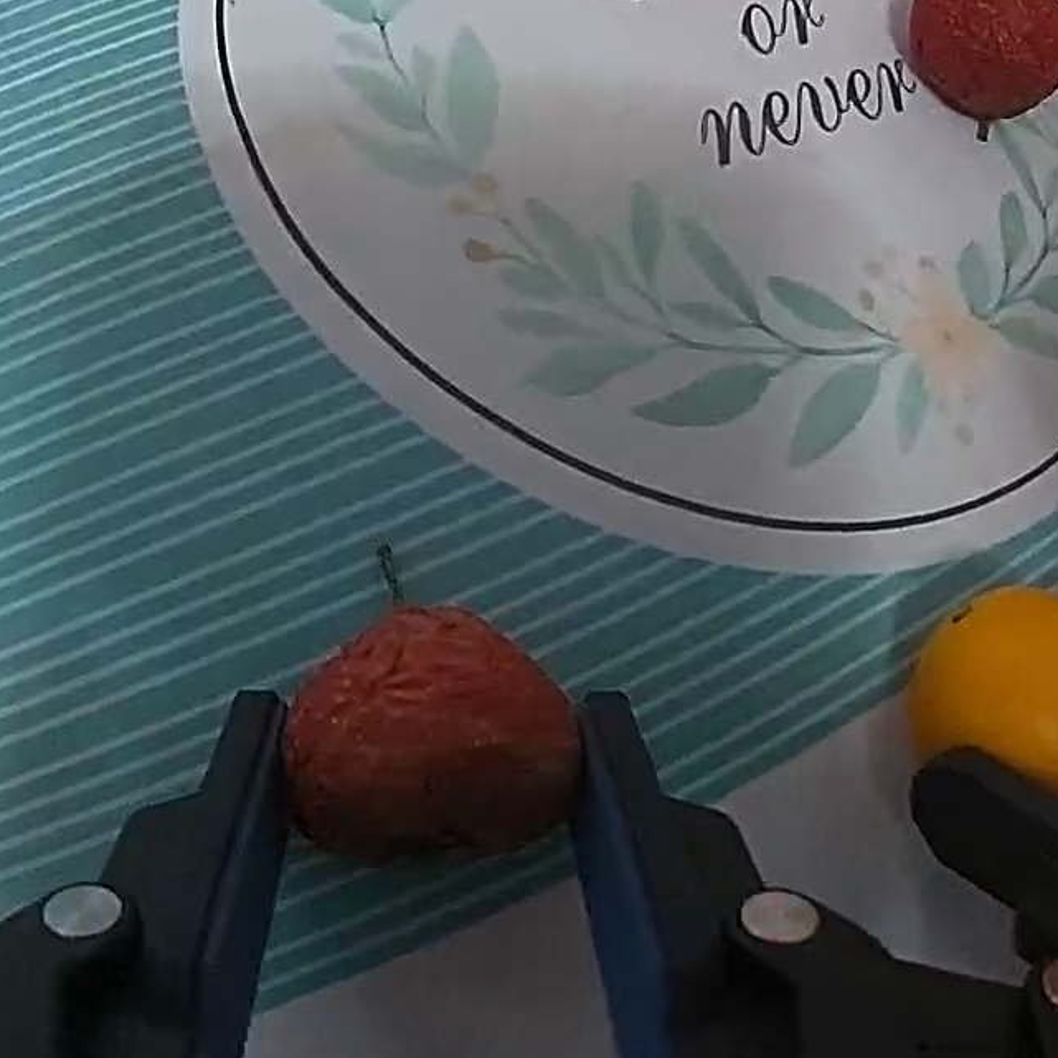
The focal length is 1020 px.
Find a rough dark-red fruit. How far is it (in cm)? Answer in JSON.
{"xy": [433, 738], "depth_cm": 10.3}
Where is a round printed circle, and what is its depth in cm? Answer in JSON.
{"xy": [580, 136], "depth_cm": 15.7}
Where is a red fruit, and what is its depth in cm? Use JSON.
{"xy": [992, 38], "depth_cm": 14.7}
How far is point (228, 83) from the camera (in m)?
0.16
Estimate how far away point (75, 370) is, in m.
0.14
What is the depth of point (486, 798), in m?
0.10
